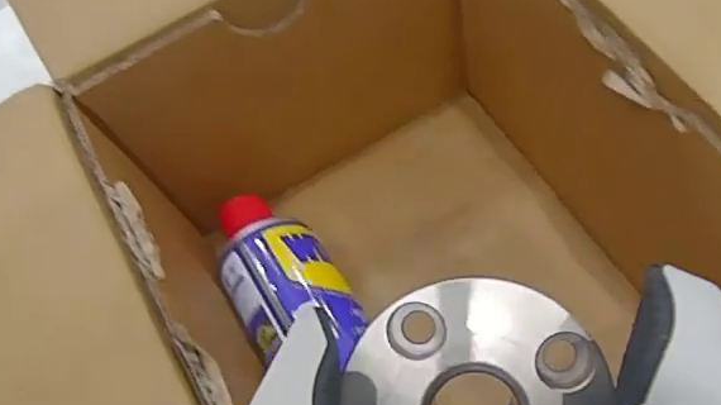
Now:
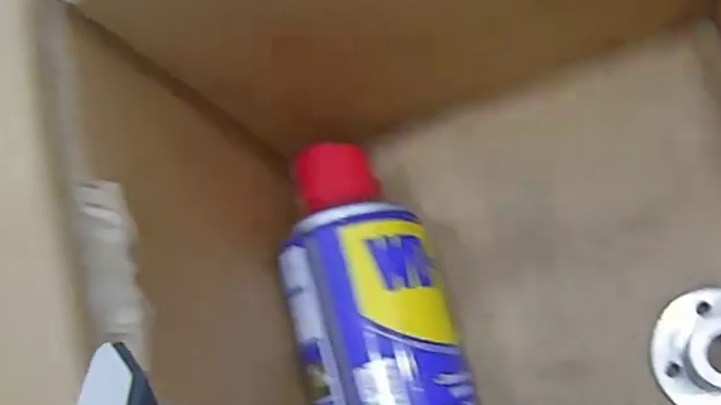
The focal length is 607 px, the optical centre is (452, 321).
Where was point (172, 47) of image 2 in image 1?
[133, 129]
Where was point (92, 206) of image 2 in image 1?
[116, 196]
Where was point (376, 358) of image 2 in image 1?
[304, 303]
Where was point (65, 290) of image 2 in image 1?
[111, 230]
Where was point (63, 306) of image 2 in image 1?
[112, 238]
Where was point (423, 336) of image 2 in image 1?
[332, 287]
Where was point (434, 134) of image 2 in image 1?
[307, 193]
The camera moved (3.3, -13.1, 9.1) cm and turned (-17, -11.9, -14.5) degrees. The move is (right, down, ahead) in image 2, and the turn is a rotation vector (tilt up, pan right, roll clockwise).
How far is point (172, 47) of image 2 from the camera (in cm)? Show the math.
Match in image 1: (133, 129)
Lens distortion: too large to triangulate
Depth by eye ≈ 20.6 cm
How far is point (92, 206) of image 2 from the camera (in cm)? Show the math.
Match in image 1: (116, 196)
Lens distortion: small
Corrected for the turn = (116, 196) rotated by (17, 11.9, 14.5) degrees = (299, -60)
Shift in y = -60 - 206 = -266 px
Pixels from centre = -60 - 321 = -381 px
Depth = (focal length · move down - pixels from centre · move ahead) / shift = (607 · (-13.1) - (-381) · 9.1) / (-266) = (-7951.7 - (-3467.1)) / (-266) = -4484.6 / (-266) = 16.9 cm
